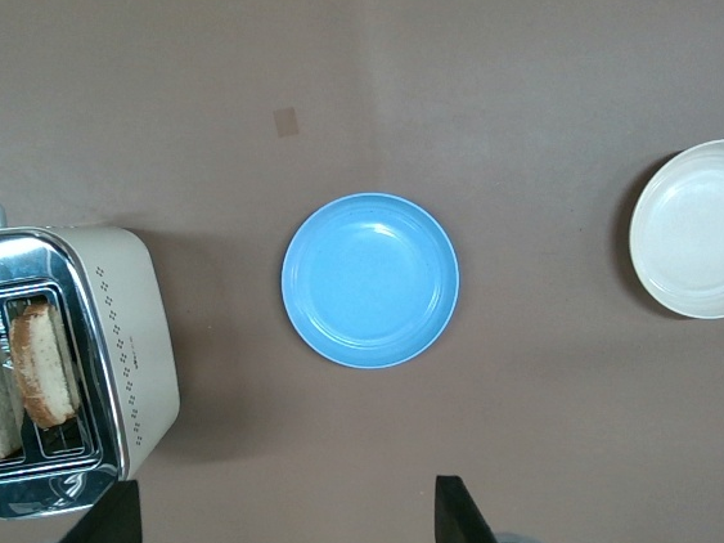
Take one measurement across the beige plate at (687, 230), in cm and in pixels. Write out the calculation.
Real size: about 18.1 cm
Opposite edges: (679, 153), (679, 314)
Size in pixels = 314 - 153 = 161 px
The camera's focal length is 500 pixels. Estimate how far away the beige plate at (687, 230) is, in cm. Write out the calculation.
Distance = focal length * real size / size in pixels = 500 * 18.1 / 161 = 56.2 cm
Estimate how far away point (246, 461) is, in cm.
61.8
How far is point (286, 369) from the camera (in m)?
0.60
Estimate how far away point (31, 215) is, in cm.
57.4
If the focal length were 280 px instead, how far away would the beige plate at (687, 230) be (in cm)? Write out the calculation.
Distance = focal length * real size / size in pixels = 280 * 18.1 / 161 = 31.5 cm
